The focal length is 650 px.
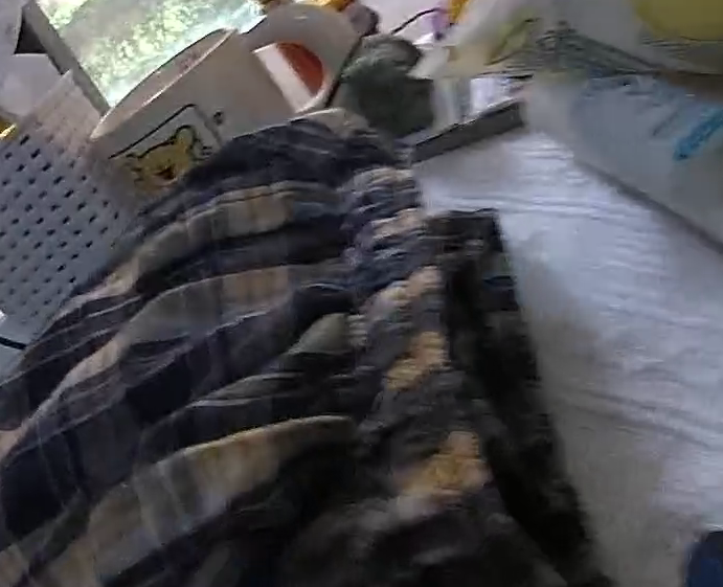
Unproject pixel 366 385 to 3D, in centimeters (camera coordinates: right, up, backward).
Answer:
(0.1, -1.7, -12.2)

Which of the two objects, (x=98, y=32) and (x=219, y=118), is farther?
(x=98, y=32)

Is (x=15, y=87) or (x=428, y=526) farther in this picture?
(x=15, y=87)

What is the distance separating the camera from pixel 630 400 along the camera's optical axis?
13.7 cm

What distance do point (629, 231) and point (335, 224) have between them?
0.083 meters

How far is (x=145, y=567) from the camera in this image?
0.109 m

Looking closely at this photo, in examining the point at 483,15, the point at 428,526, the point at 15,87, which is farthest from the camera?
the point at 15,87

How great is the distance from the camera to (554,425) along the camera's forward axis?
0.470ft

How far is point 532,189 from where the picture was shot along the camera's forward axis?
21.1cm

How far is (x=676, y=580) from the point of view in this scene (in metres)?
0.103

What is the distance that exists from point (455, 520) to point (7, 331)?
38.0 centimetres

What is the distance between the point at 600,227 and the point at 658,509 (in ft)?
0.304

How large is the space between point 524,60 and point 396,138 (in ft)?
0.322

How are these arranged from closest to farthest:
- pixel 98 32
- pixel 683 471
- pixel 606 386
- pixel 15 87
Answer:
pixel 683 471 → pixel 606 386 → pixel 15 87 → pixel 98 32

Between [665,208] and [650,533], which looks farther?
[665,208]

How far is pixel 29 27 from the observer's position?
367 mm

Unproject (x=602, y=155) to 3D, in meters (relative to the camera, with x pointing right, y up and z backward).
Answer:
(0.070, 0.042, -0.180)

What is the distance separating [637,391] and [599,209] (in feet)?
0.232

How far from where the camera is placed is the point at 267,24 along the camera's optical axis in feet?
0.986

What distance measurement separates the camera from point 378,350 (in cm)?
12.7

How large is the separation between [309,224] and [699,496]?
0.113 meters

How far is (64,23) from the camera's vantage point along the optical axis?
162.7cm

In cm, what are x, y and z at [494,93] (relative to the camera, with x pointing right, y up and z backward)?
(5.2, 8.3, -25.2)
